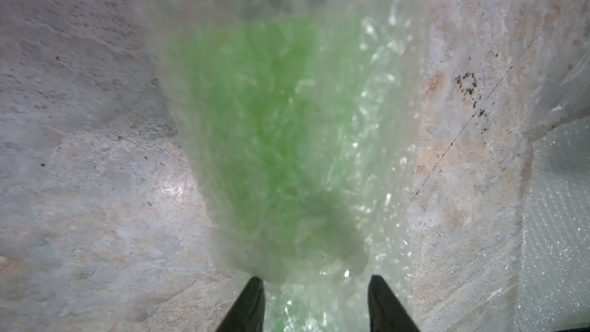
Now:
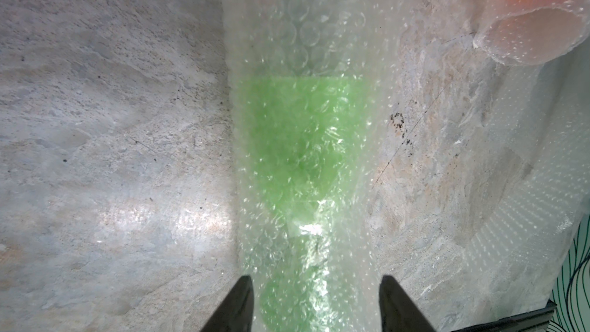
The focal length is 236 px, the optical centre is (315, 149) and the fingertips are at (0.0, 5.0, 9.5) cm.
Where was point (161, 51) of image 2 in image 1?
[128, 13]
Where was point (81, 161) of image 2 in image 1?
[61, 164]
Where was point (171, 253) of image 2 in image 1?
[182, 261]
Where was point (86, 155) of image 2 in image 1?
[64, 157]
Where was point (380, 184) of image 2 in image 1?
[439, 172]
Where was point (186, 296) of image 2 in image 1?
[205, 303]
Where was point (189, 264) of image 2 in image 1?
[204, 271]
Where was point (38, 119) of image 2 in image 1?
[0, 118]
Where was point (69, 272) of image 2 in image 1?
[76, 282]
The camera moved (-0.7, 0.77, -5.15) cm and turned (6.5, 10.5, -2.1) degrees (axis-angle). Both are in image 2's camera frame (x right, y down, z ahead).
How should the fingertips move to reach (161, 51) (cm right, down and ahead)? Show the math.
Same point in image 1: (128, 13)
Lens distortion: small
With the camera's turn undone = (128, 13) rotated by (-6.5, -10.5, 2.1) degrees = (67, 18)
Parallax in x = 67 - 161 = -94 px
Pixels from centre = 67 - 315 = -248 px
Depth = (focal length * move right - pixels from centre * move ahead) / parallax = (236 * (-0.7) - (-248) * (-5.15)) / (-94) = (-165.2 - 1277.2) / (-94) = -1442.4 / (-94) = 15.3 cm
Right of the camera ~ -10.0 cm
Down from the camera ~ -6.0 cm
From the fingertips = (right, down, depth) - fingertips = (-10.0, -6.0, 15.3) - (0.0, 5.0, 9.5) = (-10.0, -11.0, 5.8) cm
If I closed now, would that point be between the fingertips? no
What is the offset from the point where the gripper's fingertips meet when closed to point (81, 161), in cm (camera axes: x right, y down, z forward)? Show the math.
Same point in image 1: (61, 164)
Lens distortion: small
With the camera's turn undone = (61, 164) rotated by (-6.5, -10.5, 2.1) degrees = (-63, 186)
Parallax in x = -63 - 81 = -144 px
Pixels from centre = -63 - 315 = -378 px
Depth = (focal length * move right - pixels from centre * move ahead) / parallax = (236 * (-0.7) - (-378) * (-5.15)) / (-144) = (-165.2 - 1946.7) / (-144) = -2111.9 / (-144) = 14.7 cm
Right of the camera = (x - centre x) * depth / focal length = (81 - 315) * 14.7 / 236 = -14.6 cm
Down from the camera = (y - centre y) * depth / focal length = (161 - 149) * 14.7 / 236 = 0.7 cm
From the fingertips = (right, down, depth) - fingertips = (-14.6, 0.7, 14.7) - (0.0, 5.0, 9.5) = (-14.6, -4.3, 5.2) cm
If I closed now, would that point be between the fingertips? no
